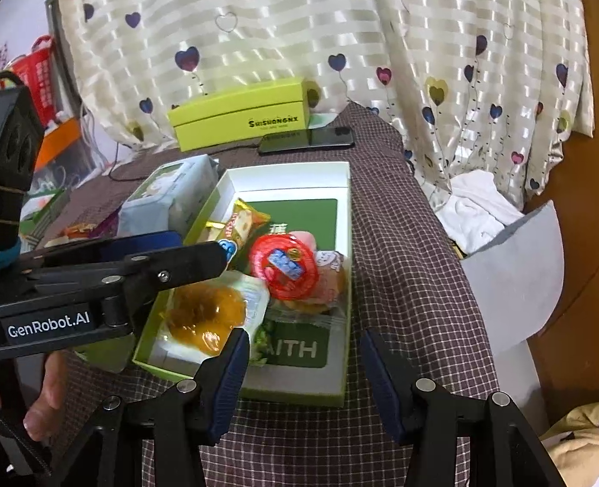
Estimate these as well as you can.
How far from the camera would you say the checked tablecloth at 411,273 is? No need to be exact. Use a full sentence.
=> The camera's distance to the checked tablecloth at 411,273 comes out to 0.20 meters.
Tell me how far into the scene the spot at 417,383 sits, measured from the camera. No need to be exact. Use a full sentence.
=> The camera's distance to the spot at 417,383 comes out to 0.07 meters.
what depth is the spot at 436,327 at
No need to be exact. Use a full sentence.
=> The depth at the spot at 436,327 is 0.17 meters.
how far apart the checked tablecloth at 411,273 and the spot at 436,327
No need to be exact. Use a full sentence.
=> From the checked tablecloth at 411,273 to the spot at 436,327 it is 0.05 meters.
Estimate how far from the lens the spot at 122,87 is. No need to be exact. Use a full sentence.
=> From where the picture was taken, the spot at 122,87 is about 0.50 meters away.
Depth reading at the spot at 425,259? No need to be exact. Use a full sentence.
=> The photo places the spot at 425,259 at a depth of 0.22 meters.
The spot at 257,280 and the spot at 360,251: distance? No need to be exact. Use a full sentence.
=> Measured in 3D, the distance from the spot at 257,280 to the spot at 360,251 is 0.11 meters.
